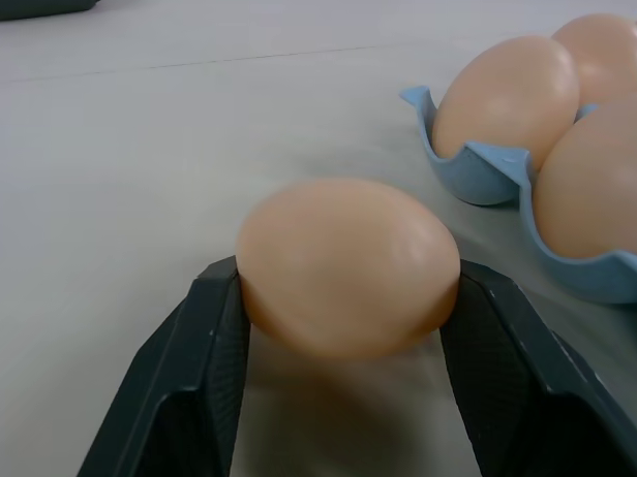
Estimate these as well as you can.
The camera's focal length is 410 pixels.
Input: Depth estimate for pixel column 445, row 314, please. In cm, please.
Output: About 8cm.
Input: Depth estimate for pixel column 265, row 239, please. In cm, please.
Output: About 8cm.
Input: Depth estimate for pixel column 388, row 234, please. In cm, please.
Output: About 8cm.
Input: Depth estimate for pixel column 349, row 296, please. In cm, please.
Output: About 8cm.
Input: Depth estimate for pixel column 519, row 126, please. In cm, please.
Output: About 12cm.
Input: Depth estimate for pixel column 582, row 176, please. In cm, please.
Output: About 9cm.
